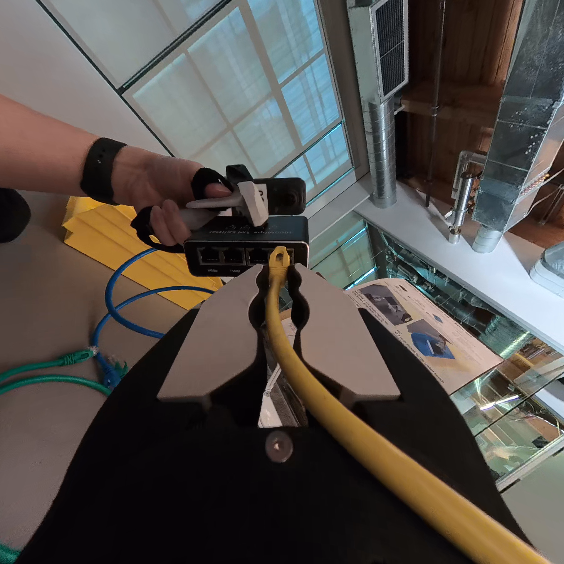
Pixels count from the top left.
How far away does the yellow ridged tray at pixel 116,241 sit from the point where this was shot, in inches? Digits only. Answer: 15.4
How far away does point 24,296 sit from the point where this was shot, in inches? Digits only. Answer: 10.4
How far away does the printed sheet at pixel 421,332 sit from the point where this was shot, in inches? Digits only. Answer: 19.7
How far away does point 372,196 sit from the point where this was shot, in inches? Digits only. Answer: 144.7
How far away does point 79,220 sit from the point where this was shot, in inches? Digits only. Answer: 13.8
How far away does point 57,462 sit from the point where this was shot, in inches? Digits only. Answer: 7.7
